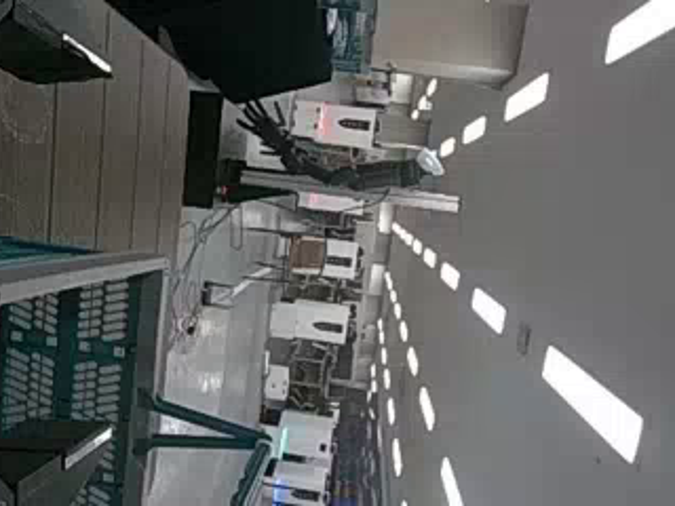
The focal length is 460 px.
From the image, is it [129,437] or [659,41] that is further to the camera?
[659,41]

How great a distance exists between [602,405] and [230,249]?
292.9 cm

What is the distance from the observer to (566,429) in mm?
3218

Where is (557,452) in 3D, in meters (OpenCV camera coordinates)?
(1.590, 1.444, 3.276)

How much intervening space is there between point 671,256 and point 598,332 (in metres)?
0.760

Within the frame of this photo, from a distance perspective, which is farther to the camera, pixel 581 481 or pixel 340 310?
pixel 340 310

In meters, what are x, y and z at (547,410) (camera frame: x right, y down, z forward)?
(1.618, 1.217, 3.511)

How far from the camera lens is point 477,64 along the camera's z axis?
5.182 m

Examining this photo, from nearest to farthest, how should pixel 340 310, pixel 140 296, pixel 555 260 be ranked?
pixel 140 296 < pixel 555 260 < pixel 340 310

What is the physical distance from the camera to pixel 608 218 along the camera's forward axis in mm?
3092

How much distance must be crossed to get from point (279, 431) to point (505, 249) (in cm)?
406.3

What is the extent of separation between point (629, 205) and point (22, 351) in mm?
3295

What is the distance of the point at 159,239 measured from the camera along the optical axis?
723 millimetres

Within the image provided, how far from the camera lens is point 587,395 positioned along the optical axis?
116.48 inches

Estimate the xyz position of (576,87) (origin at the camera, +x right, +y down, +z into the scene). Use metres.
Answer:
(1.997, -1.384, 3.824)

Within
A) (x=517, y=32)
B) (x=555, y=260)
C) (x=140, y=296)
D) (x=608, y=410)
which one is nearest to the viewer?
(x=140, y=296)

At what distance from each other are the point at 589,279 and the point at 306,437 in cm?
480.2

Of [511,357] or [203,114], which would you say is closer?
[203,114]

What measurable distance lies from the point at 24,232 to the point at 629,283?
3127 mm

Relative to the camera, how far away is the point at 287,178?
2.438 meters

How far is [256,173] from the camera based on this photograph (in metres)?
2.459

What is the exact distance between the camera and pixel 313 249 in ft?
16.852

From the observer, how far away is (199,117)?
220.3cm
